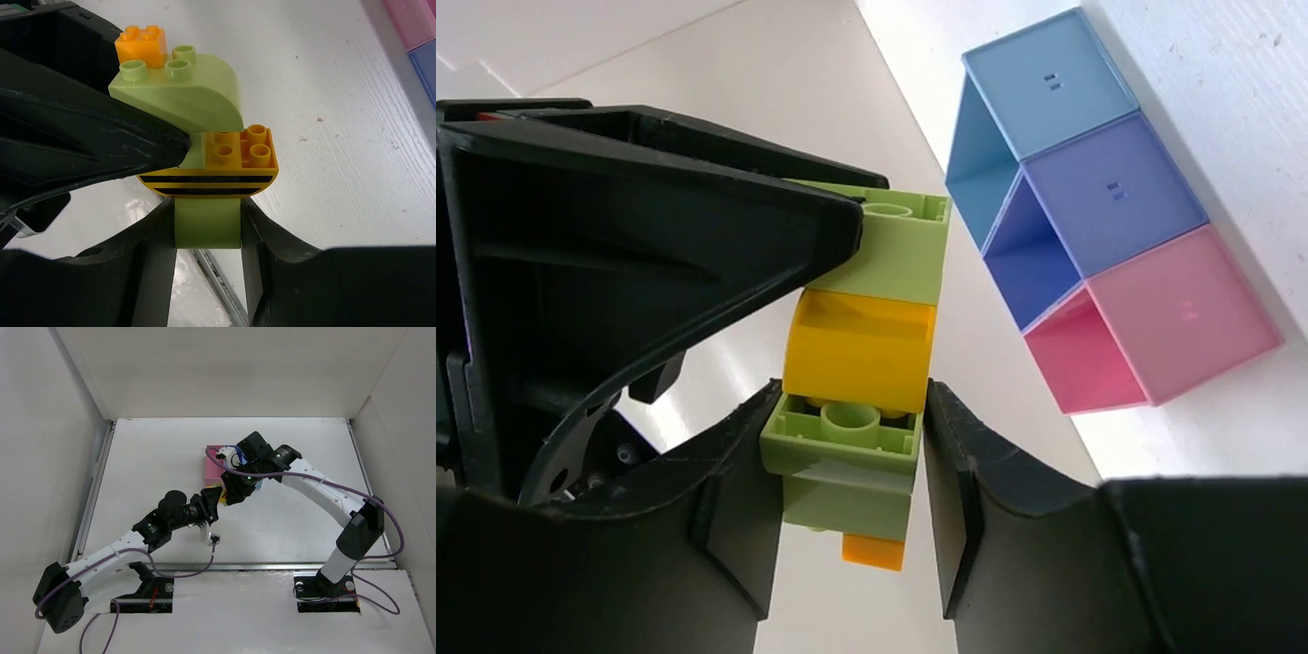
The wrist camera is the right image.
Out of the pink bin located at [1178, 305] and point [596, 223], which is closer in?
It's point [596, 223].
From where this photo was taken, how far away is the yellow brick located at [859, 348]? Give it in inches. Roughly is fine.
Somewhere near 5 in.
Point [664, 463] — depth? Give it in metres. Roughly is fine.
It's 0.09 m away.
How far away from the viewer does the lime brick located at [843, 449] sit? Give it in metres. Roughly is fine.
It's 0.11 m away.
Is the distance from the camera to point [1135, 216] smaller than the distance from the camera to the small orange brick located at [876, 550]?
No.
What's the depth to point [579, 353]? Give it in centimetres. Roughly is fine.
Roughly 13 cm from the viewpoint.
